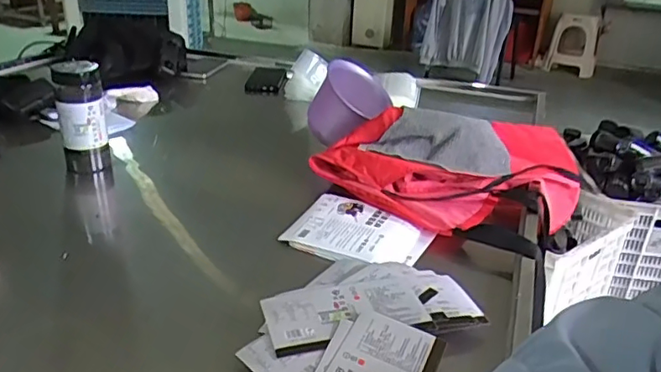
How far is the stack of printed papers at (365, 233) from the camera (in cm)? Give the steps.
Opposite edges: (300, 215), (421, 255)
Real size ≈ 16.1 cm
Size in pixels = √((421 - 300)² + (255 - 215)²) = 127 px
Focal length ≈ 570 px
Depth = focal length × real size / size in pixels = 570 × 16.1 / 127 = 72.3 cm
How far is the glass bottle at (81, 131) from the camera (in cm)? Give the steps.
Opposite edges: (77, 60), (96, 188)
Real size ≈ 19.7 cm
Size in pixels = √((96 - 77)² + (188 - 60)²) = 129 px
Depth = focal length × real size / size in pixels = 570 × 19.7 / 129 = 87.0 cm
